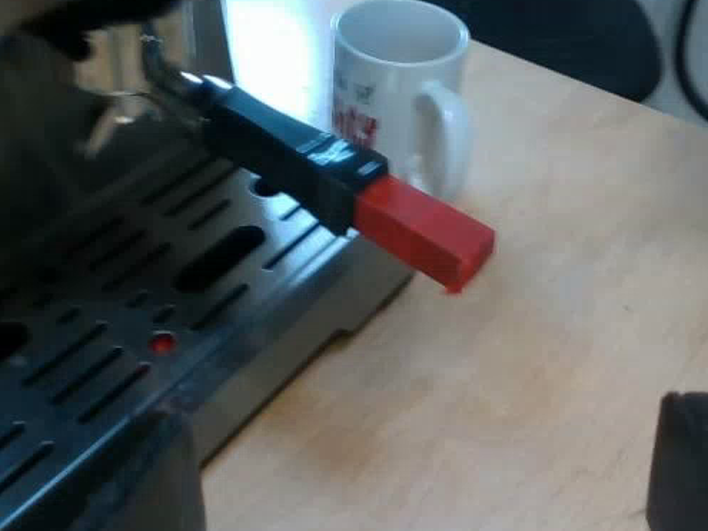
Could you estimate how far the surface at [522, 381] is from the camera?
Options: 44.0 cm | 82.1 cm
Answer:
44.0 cm
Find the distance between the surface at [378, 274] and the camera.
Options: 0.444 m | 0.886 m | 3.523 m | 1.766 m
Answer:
0.444 m
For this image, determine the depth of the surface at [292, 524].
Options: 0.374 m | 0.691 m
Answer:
0.374 m
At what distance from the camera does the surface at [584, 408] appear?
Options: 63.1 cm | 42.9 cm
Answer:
42.9 cm
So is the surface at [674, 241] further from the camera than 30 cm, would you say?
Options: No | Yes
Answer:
Yes
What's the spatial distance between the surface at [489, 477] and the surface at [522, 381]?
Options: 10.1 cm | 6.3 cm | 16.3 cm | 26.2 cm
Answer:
6.3 cm
